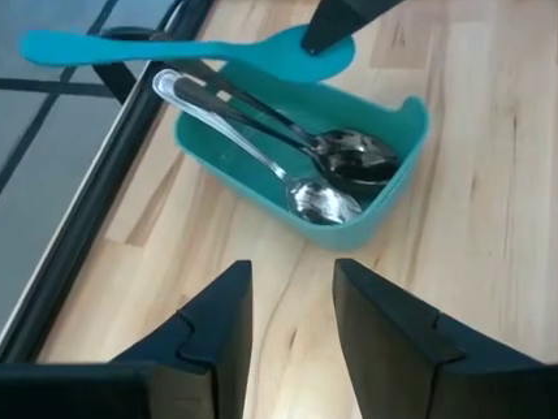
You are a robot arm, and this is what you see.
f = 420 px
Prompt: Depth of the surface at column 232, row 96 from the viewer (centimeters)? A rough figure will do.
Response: 30 centimeters

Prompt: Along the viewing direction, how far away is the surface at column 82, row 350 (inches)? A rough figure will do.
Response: 12 inches

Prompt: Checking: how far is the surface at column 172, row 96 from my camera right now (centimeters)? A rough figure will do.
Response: 29 centimeters

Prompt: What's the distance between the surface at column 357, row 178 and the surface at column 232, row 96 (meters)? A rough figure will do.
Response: 0.11 meters

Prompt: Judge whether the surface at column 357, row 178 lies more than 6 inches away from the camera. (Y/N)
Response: Y

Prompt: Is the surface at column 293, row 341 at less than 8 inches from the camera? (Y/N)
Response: N

